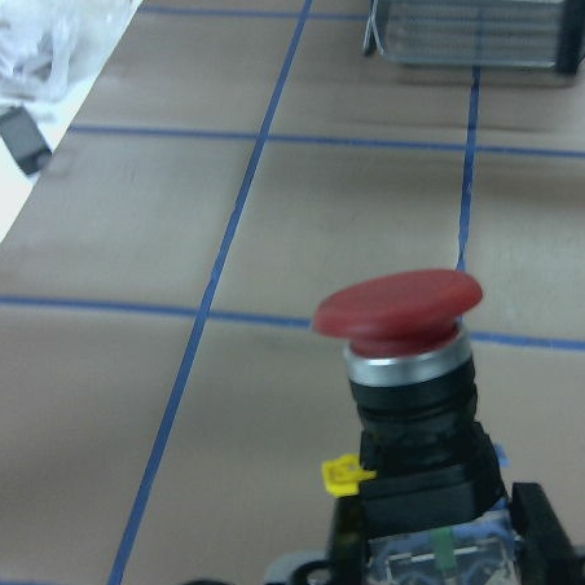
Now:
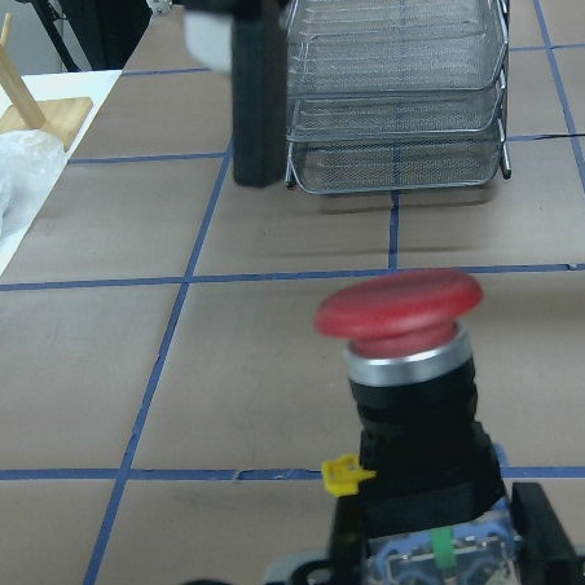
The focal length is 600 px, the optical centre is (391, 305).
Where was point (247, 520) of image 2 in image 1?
[323, 365]
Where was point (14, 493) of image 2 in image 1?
[98, 322]
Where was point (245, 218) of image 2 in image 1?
[320, 81]
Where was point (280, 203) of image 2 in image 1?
[358, 69]
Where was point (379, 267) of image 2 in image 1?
[457, 142]
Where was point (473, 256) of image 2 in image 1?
[553, 140]
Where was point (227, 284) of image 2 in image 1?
[302, 145]
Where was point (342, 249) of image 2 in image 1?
[420, 121]
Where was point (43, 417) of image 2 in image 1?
[122, 255]
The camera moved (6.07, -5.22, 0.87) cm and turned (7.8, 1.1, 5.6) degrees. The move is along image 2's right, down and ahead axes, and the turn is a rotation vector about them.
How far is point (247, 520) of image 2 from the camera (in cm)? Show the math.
Match in image 1: (323, 365)
Lens distortion: small
With the camera's turn undone = (323, 365) rotated by (-7.8, -1.1, -5.6) degrees = (320, 456)
Parallax in x = 320 - 247 = 73 px
Pixels from centre = 320 - 391 = -71 px
Depth = (focal length * move right - pixels from centre * move ahead) / parallax = (600 * 6.07 - (-71) * 0.87) / 73 = (3642 - (-61.77)) / 73 = 3703.77 / 73 = 50.7 cm
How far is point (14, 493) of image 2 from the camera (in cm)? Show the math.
Match in image 1: (98, 322)
Lens distortion: small
With the camera's turn undone = (98, 322) rotated by (-7.8, -1.1, -5.6) degrees = (86, 435)
Parallax in x = 86 - 14 = 72 px
Pixels from centre = 86 - 391 = -305 px
Depth = (focal length * move right - pixels from centre * move ahead) / parallax = (600 * 6.07 - (-305) * 0.87) / 72 = (3642 - (-265.35)) / 72 = 3907.35 / 72 = 54.3 cm
